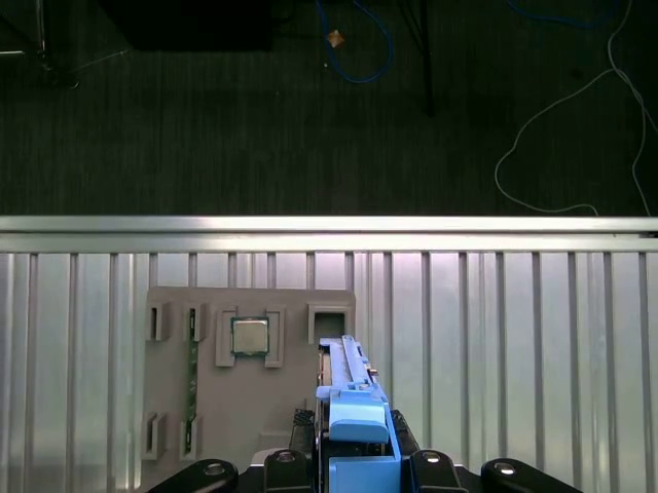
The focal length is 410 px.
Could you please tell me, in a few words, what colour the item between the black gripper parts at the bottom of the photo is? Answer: Light blue
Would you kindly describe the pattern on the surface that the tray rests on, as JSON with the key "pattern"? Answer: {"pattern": "parallel ridges and grooves"}
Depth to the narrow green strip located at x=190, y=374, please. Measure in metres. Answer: Approx. 0.390 m
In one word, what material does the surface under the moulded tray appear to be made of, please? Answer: Metal
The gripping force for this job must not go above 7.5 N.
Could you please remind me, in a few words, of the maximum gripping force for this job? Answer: 7.5 N
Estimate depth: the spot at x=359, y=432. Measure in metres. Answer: Approx. 0.116 m
